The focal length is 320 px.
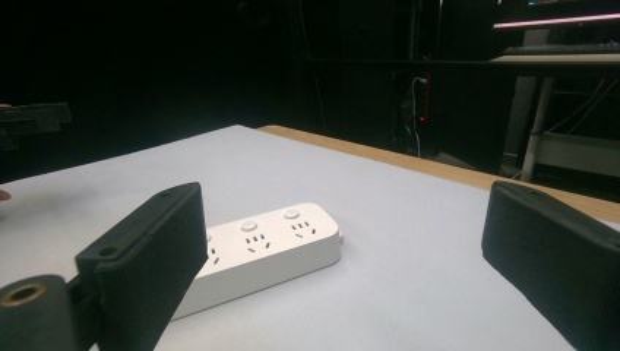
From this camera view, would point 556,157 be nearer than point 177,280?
No

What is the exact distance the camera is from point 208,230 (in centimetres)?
29.4

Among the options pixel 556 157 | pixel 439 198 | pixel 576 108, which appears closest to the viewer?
pixel 439 198

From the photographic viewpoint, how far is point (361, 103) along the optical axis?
1703 mm

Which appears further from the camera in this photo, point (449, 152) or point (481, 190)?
point (449, 152)

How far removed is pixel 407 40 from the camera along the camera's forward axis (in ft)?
5.259

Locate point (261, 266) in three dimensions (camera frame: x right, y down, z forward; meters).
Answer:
(-0.038, 0.072, 0.251)

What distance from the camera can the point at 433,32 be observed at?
6.447ft

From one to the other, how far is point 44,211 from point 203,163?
223 millimetres

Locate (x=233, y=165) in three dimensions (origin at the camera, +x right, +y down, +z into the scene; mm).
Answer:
(-127, -15, 528)

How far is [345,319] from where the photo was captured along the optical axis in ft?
0.745

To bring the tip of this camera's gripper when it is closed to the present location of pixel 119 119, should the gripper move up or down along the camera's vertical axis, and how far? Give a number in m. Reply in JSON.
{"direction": "up", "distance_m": 0.161}

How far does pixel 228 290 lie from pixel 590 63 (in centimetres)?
110.7

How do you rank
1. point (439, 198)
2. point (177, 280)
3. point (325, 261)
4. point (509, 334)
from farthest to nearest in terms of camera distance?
point (439, 198) → point (325, 261) → point (509, 334) → point (177, 280)

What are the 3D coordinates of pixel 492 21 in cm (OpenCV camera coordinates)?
(98.1, -82.9, 169.5)

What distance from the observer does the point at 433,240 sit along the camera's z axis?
1.012 feet

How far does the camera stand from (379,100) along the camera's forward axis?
67.60 inches

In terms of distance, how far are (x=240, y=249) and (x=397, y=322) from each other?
0.434 ft

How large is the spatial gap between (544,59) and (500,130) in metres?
0.759

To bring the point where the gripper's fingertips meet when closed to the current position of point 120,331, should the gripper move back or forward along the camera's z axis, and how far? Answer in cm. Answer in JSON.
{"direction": "back", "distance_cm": 5.4}

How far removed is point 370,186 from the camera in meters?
0.426

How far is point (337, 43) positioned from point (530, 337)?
4.970 ft

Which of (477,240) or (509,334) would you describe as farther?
(477,240)

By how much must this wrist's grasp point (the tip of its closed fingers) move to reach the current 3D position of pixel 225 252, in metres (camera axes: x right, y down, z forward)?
(-0.077, 0.056, 0.147)

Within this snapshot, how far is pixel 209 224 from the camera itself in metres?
0.359

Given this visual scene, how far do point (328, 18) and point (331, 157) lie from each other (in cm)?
119.3

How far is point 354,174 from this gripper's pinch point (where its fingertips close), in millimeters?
358
